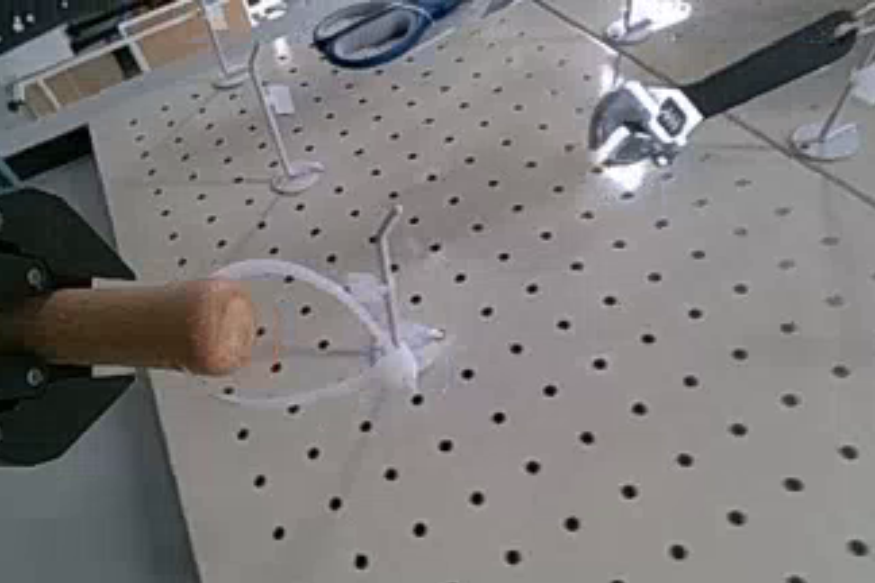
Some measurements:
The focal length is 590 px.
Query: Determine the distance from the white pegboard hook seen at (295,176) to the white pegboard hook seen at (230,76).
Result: 17.4 centimetres
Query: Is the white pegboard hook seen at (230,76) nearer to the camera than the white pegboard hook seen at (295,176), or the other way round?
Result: The white pegboard hook seen at (295,176)
